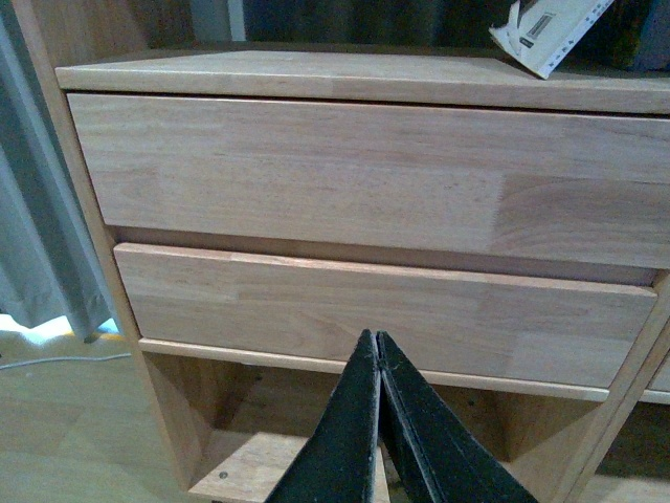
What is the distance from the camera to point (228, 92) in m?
0.334

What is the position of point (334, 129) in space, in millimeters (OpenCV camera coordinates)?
(0, -103, 337)

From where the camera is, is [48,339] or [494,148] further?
[48,339]

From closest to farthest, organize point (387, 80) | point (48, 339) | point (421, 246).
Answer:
point (387, 80) < point (421, 246) < point (48, 339)

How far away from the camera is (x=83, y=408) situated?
96.4 centimetres

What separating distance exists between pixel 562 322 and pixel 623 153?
0.170 m

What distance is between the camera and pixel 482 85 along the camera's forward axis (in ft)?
1.010

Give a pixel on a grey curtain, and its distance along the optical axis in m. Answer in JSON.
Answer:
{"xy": [42, 241], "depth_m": 1.011}

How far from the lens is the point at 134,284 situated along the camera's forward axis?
17.95 inches

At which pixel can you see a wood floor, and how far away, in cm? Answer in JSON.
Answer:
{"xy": [63, 430], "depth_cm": 91.0}

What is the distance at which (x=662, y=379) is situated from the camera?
0.441m

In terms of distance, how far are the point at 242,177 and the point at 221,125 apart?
47 millimetres

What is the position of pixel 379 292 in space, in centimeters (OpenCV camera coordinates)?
(4.5, 3.5, 41.6)

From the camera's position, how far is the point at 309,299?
43.3 centimetres

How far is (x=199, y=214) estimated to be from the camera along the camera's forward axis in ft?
1.304

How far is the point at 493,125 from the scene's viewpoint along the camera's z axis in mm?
319

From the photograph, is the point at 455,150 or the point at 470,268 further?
the point at 470,268

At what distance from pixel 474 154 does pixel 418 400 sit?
29.6cm

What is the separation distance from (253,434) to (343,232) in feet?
1.853
